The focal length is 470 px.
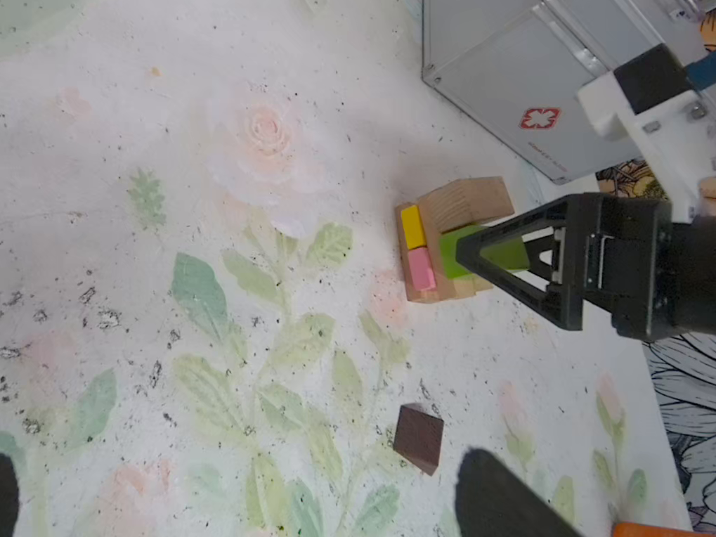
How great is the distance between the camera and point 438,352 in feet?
1.351

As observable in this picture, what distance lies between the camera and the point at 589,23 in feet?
1.445

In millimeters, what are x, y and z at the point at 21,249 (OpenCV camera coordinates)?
(-162, -7, 199)

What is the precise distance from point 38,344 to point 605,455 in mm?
535

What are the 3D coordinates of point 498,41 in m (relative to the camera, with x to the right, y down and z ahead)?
(0.123, -0.195, 0.457)

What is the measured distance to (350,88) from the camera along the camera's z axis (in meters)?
0.414

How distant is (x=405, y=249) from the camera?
1.331 feet

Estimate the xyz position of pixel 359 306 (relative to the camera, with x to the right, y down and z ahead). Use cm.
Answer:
(-0.3, 2.4, 35.9)

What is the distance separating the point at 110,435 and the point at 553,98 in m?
0.491

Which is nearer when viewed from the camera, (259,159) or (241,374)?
(241,374)

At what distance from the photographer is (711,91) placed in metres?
0.289

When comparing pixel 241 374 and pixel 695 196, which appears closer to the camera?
pixel 241 374

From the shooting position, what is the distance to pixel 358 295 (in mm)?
360

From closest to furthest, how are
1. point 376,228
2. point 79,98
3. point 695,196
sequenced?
point 79,98 → point 695,196 → point 376,228

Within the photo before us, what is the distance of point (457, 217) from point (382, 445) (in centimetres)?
15.4

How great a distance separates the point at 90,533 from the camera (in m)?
0.203

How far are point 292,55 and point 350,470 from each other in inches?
11.29

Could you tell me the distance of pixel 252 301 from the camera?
0.958 feet

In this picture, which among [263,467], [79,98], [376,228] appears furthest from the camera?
[376,228]

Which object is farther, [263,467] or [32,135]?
[263,467]

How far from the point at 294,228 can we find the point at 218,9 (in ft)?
0.540

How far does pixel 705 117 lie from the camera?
29.5 cm

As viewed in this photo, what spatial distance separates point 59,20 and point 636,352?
2.291ft
